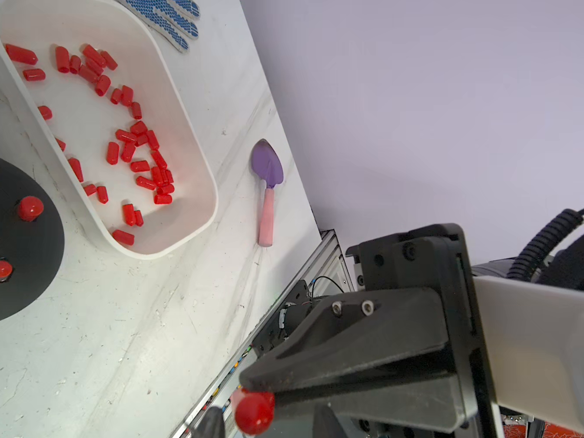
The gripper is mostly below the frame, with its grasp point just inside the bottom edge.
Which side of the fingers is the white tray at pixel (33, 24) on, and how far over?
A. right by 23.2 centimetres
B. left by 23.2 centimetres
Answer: B
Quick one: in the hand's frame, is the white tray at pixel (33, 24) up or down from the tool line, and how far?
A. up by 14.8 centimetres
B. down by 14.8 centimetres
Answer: A
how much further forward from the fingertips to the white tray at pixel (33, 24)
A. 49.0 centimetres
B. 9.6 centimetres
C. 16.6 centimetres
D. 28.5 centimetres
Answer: D
